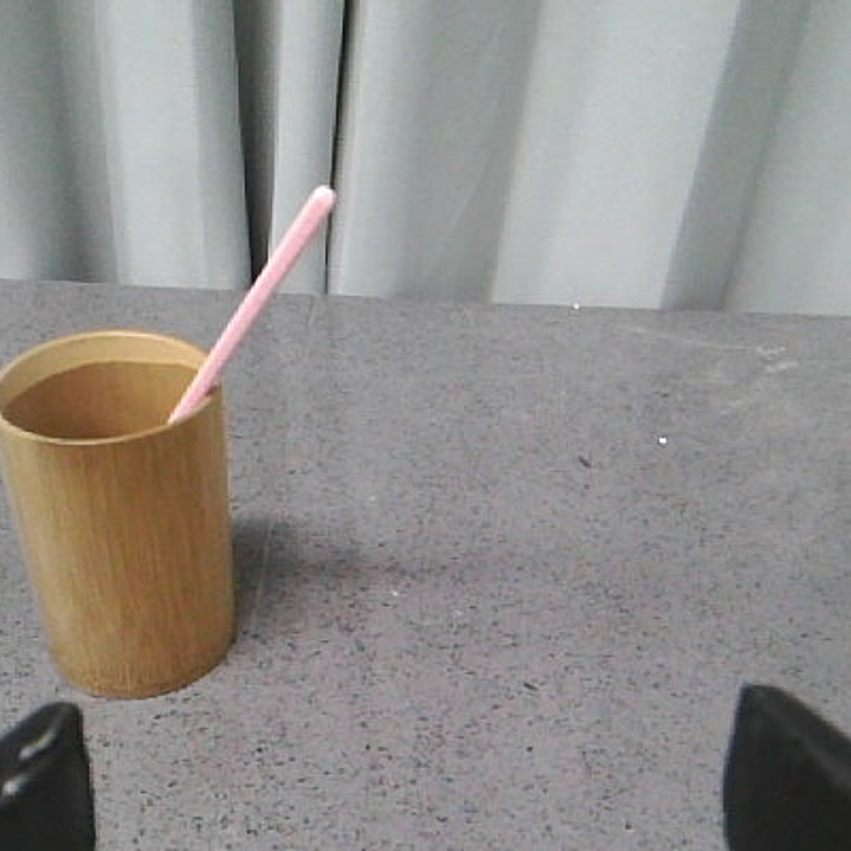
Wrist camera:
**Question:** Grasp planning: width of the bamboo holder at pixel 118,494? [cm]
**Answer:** About 7.6 cm across.

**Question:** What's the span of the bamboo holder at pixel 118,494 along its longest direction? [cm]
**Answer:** It's about 14.5 cm long.

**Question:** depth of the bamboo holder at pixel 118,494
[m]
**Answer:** Maybe 0.363 m.

